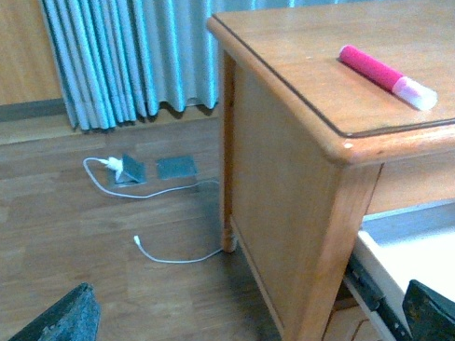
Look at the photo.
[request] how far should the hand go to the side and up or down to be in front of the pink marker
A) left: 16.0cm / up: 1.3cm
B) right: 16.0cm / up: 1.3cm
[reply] B)
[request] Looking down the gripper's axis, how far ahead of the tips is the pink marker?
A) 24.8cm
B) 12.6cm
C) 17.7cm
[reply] A)
